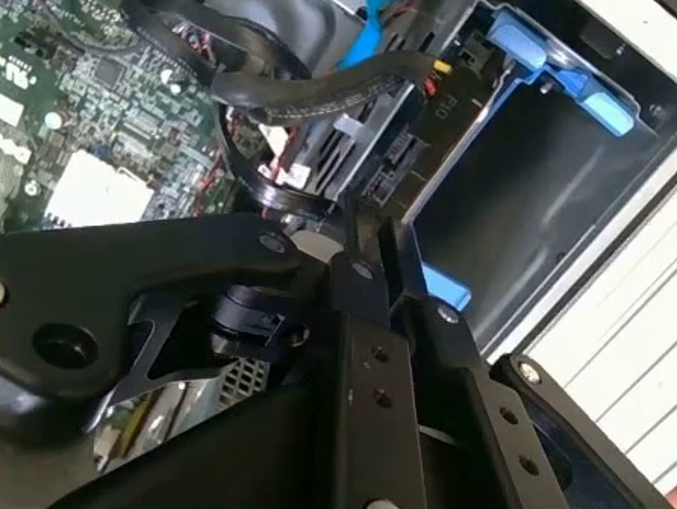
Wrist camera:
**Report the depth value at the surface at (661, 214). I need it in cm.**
34.2 cm

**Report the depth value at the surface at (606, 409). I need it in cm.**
40.2 cm

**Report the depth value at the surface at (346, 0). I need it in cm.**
21.2 cm

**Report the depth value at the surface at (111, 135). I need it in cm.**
31.3 cm

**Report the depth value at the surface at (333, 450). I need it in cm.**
7.3 cm

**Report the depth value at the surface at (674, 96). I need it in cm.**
16.4 cm

